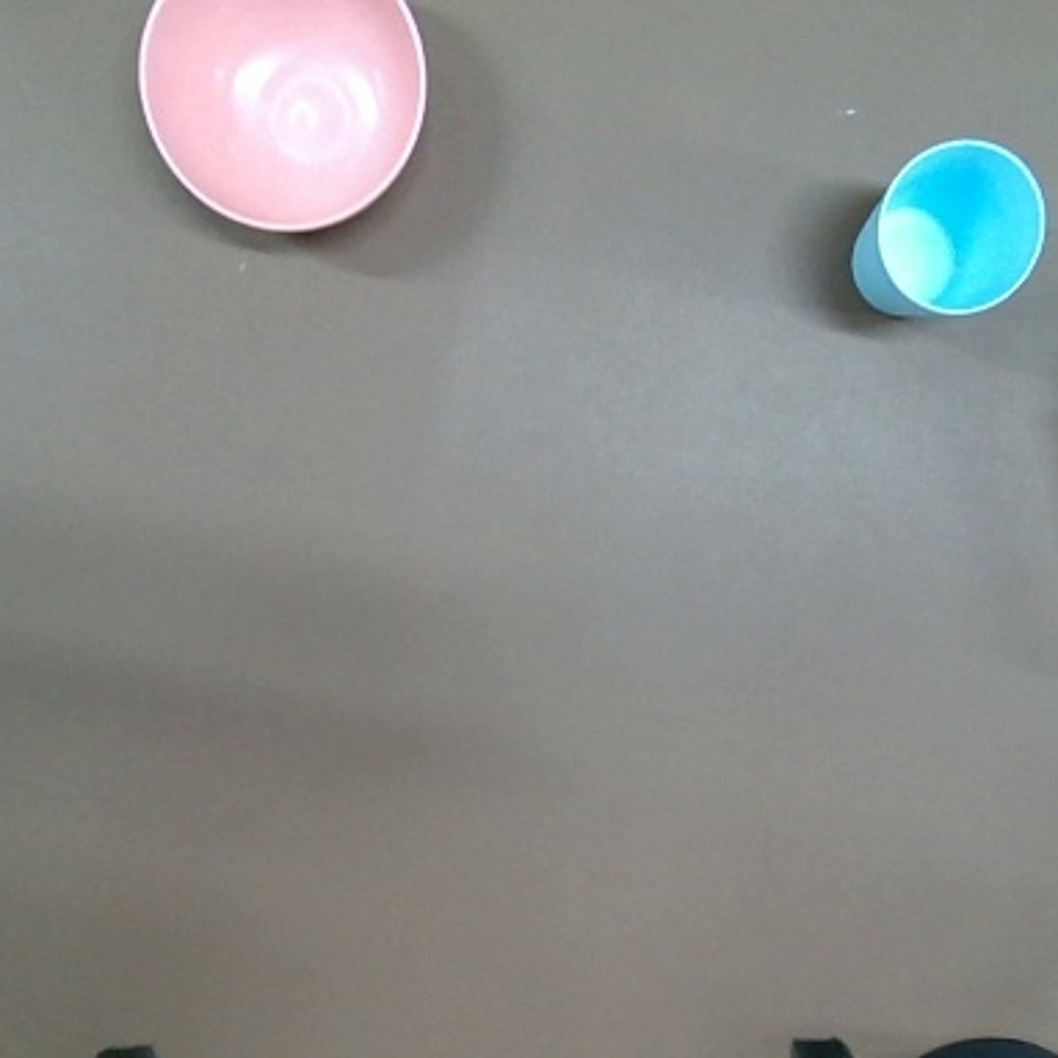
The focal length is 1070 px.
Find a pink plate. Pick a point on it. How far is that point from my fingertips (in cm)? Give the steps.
Where the fingertips would meet: at (480, 1056), depth: about 16.4 cm
Pink plate: at (283, 103), depth: about 53.9 cm
Ahead = object depth - fingertip depth = 53.9 - 16.4 = 37.5 cm
Right of the fingertips: about -12.5 cm
Down from the fingertips: about -34.6 cm
Straight-line distance = sqrt(ahead^2 + right^2 + down^2) = sqrt(37.5^2 + (-12.5)^2 + (-34.6)^2) = 52.5 cm
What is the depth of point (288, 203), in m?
0.539
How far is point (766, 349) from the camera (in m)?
0.571
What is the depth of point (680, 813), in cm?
61.6
